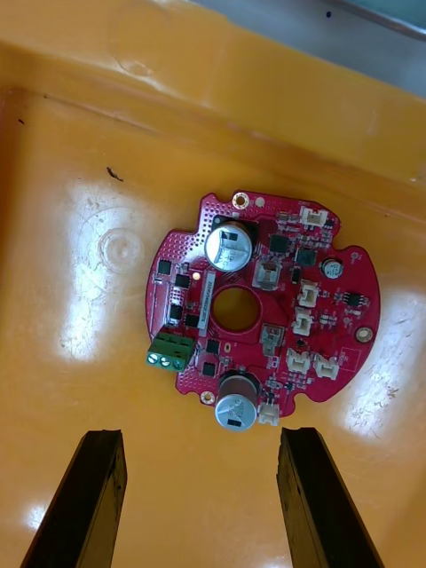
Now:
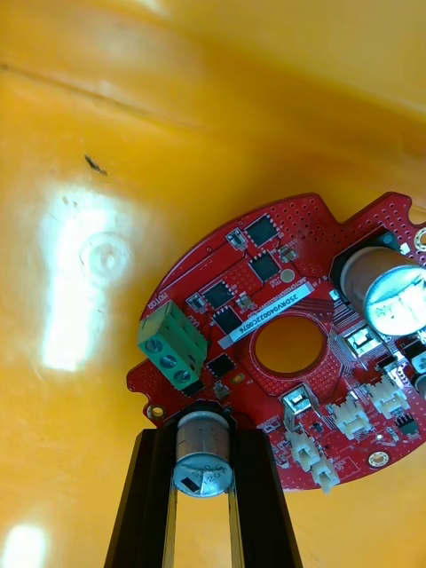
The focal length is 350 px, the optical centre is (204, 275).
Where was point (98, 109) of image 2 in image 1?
[117, 130]
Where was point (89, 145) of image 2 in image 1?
[109, 158]
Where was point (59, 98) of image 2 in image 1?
[87, 121]
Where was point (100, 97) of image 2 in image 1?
[119, 120]
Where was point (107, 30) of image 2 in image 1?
[126, 69]
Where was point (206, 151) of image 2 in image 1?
[203, 163]
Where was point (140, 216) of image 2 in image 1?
[149, 215]
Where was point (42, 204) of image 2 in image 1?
[71, 205]
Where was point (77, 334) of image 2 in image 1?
[96, 311]
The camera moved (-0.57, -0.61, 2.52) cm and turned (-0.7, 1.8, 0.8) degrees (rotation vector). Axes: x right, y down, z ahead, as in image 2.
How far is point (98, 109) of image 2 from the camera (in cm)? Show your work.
Match in image 1: (117, 130)
Lens distortion: small
Without the rotation = (117, 130) rotated by (0.7, -1.8, -0.8) degrees = (103, 125)
Parallax in y = 125 - 109 = 16 px
Pixels from centre = 125 - 275 = -150 px
Depth = (focal length × move down - pixels from centre × move ahead) / parallax = (350 × (-0.61) - (-150) × 2.52) / 16 = (-213.5 - (-378)) / 16 = 164.5 / 16 = 10.3 cm
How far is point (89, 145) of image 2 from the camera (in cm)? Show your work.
Match in image 1: (109, 158)
Lens distortion: small
Without the rotation = (109, 158) rotated by (0.7, -1.8, -0.8) degrees = (95, 154)
Parallax in y = 154 - 145 = 9 px, too small to triangulate
Depth by eye ≈ 10.5 cm
